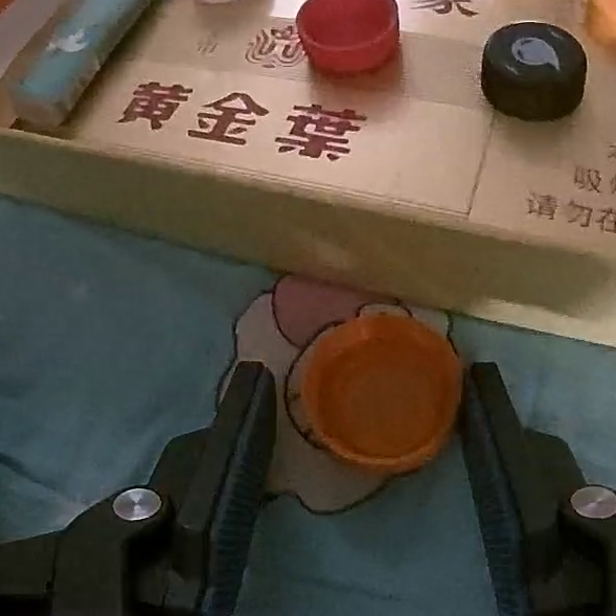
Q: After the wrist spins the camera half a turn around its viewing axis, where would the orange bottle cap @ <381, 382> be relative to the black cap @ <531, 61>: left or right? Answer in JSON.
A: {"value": "right"}
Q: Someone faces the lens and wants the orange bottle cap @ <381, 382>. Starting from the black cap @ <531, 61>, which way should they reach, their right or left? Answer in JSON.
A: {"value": "right"}
